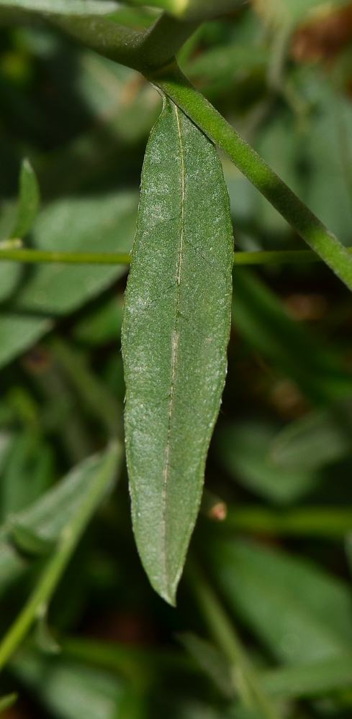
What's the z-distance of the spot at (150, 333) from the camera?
13 cm.

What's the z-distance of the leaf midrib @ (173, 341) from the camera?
13 cm.

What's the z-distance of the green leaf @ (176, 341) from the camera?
13 cm.

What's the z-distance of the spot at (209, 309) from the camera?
13 cm.

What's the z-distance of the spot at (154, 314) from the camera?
13 cm.

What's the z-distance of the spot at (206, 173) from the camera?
13 cm.

